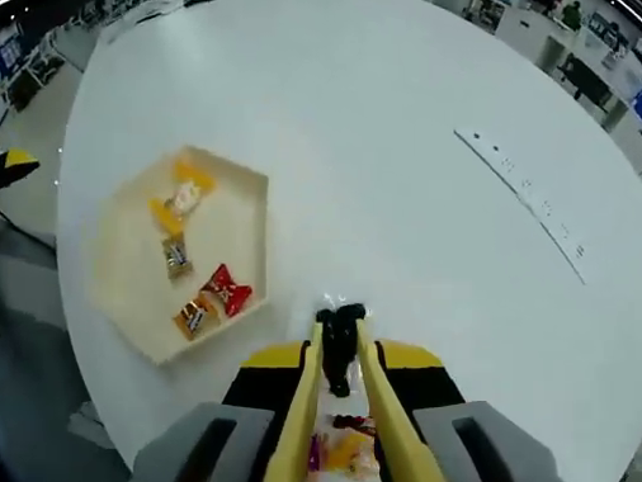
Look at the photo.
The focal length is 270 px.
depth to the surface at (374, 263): 246 millimeters
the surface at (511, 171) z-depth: 296 millimeters
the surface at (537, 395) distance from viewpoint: 180 millimeters
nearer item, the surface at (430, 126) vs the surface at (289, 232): the surface at (289, 232)
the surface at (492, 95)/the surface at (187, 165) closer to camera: the surface at (187, 165)
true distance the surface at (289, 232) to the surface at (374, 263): 86 millimeters
